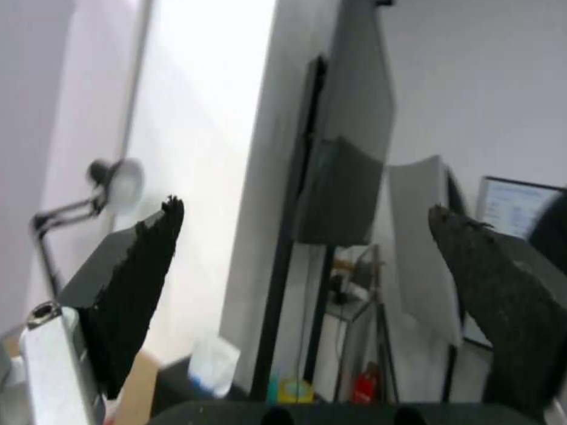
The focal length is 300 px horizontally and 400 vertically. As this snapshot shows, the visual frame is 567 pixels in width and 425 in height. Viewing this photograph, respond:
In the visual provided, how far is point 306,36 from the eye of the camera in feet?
3.268

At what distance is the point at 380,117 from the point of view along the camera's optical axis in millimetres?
1191

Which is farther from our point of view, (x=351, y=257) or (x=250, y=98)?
(x=351, y=257)

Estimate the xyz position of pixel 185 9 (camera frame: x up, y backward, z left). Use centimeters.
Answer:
(51.6, -98.2, 33.2)

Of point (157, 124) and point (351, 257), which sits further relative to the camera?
point (351, 257)

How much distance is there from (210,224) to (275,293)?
9.85 inches

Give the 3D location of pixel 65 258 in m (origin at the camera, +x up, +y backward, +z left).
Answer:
(-0.131, -1.100, 0.830)

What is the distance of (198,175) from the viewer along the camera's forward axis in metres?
0.915

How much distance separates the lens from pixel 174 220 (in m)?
0.110

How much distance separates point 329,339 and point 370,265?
812 millimetres

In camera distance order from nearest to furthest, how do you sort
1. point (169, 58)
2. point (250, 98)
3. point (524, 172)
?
point (250, 98)
point (169, 58)
point (524, 172)

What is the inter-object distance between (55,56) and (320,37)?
3.462 ft

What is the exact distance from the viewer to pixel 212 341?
2.433 ft

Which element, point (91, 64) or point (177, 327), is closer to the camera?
point (177, 327)

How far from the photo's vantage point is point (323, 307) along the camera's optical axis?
139.0cm

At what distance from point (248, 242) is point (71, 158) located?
0.818 m

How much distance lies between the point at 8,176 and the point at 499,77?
10.461 ft

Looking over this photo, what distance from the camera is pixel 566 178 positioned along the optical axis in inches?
85.04

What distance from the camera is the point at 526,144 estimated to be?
228.2cm

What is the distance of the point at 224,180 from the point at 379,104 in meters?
0.667

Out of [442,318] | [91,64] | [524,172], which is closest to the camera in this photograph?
[91,64]

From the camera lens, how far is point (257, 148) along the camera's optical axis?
0.864 metres

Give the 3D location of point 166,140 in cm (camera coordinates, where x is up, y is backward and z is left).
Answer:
(18.3, -98.3, 39.4)
